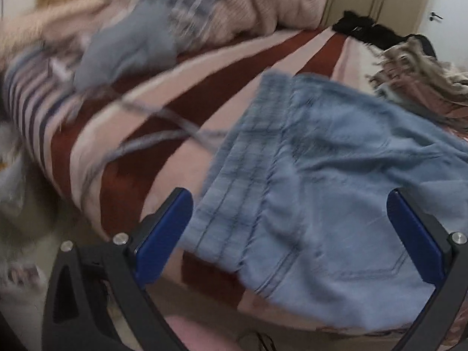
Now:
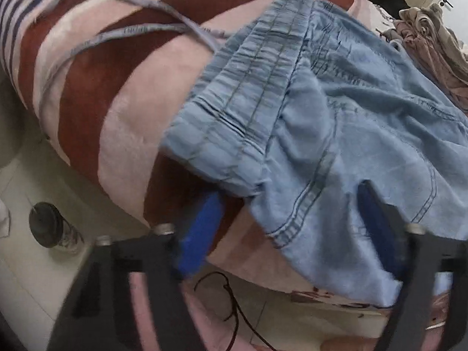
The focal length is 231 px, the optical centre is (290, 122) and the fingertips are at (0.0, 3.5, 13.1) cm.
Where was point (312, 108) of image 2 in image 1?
[288, 192]
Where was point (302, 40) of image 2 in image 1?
[280, 132]
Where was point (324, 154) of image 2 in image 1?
[298, 227]
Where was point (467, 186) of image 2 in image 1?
[455, 216]
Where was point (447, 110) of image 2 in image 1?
[429, 149]
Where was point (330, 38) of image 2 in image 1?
[312, 112]
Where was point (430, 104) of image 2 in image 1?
[409, 151]
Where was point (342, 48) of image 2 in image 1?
[323, 119]
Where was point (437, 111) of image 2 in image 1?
[417, 155]
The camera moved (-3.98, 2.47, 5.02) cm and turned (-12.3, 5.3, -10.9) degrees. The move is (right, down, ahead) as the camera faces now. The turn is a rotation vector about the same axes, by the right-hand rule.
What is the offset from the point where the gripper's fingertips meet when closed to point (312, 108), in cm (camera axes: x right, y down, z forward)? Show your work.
Match in image 1: (288, 192)
Lens distortion: small
Without the rotation = (288, 192) rotated by (12.3, -5.3, 10.9) degrees = (259, 137)
Shift in x = 259 - 312 = -53 px
Pixels from centre = 259 - 290 = -31 px
Depth = (focal length * move right - pixels from centre * move ahead) / shift = (231 * (-3.98) - (-31) * 5.02) / (-53) = (-919.38 - (-155.62)) / (-53) = -763.76 / (-53) = 14.4 cm
Right of the camera = (x - centre x) * depth / focal length = (312 - 290) * 14.4 / 231 = 1.4 cm
Down from the camera = (y - centre y) * depth / focal length = (108 - 122) * 14.4 / 231 = -0.9 cm
Offset = (right, down, depth) - fingertips = (1.4, -0.9, 14.4) - (0.0, 3.5, 13.1) = (1.4, -4.4, 1.3) cm
If I closed now, would that point be between the fingertips? no
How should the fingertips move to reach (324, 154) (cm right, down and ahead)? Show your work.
Match in image 1: (298, 227)
Lens distortion: small
Without the rotation = (298, 227) rotated by (12.3, -5.3, 10.9) degrees = (263, 170)
Shift in x = 263 - 324 = -61 px
Pixels from centre = 263 - 290 = -27 px
Depth = (focal length * move right - pixels from centre * move ahead) / shift = (231 * (-3.98) - (-27) * 5.02) / (-61) = (-919.38 - (-135.54)) / (-61) = -783.84 / (-61) = 12.8 cm
Right of the camera = (x - centre x) * depth / focal length = (324 - 290) * 12.8 / 231 = 1.9 cm
Down from the camera = (y - centre y) * depth / focal length = (154 - 122) * 12.8 / 231 = 1.8 cm
Offset = (right, down, depth) - fingertips = (1.9, 1.8, 12.8) - (0.0, 3.5, 13.1) = (1.9, -1.7, -0.3) cm
If I closed now, would that point be between the fingertips? maybe
